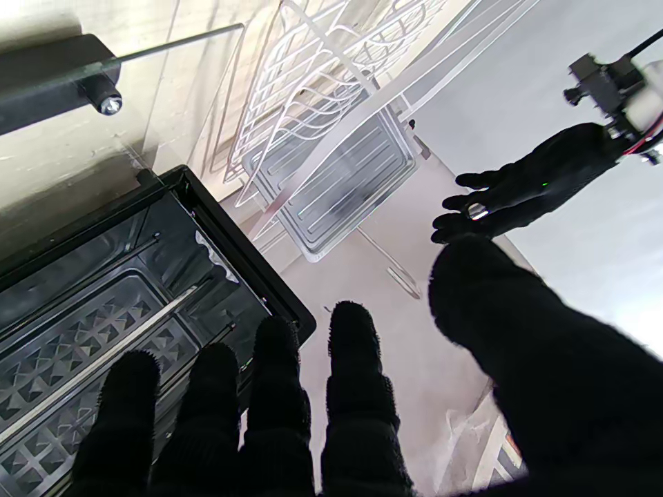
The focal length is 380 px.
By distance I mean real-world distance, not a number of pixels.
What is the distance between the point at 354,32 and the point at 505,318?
353 mm

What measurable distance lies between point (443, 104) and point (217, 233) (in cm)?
85.6

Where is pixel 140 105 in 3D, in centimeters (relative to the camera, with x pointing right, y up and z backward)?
(-11.9, 8.9, -22.2)

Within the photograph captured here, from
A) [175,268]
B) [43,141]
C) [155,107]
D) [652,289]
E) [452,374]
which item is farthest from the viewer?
[652,289]

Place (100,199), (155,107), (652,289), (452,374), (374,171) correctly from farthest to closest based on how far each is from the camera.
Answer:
(652,289)
(452,374)
(374,171)
(100,199)
(155,107)

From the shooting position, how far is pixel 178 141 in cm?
30.6

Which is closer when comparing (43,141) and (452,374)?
(43,141)

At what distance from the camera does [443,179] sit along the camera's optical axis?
0.94 metres

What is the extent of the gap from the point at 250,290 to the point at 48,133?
174 mm

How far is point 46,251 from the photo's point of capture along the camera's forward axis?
0.22 m

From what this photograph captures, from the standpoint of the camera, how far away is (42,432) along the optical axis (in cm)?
30.5

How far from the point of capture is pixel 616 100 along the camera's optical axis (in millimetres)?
337

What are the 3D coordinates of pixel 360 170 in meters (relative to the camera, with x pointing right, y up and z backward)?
(0.035, 0.102, -0.496)

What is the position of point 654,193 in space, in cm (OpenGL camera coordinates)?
(63.5, 10.9, -81.0)

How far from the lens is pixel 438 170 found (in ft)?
3.08

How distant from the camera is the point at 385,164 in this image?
0.51m

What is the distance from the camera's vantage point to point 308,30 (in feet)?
1.01

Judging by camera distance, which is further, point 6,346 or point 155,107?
point 6,346

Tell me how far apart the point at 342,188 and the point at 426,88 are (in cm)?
25.3

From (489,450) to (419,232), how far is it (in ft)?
1.38

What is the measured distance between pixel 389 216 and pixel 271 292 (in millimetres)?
548

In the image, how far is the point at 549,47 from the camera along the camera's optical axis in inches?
32.94

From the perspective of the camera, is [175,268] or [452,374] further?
[452,374]
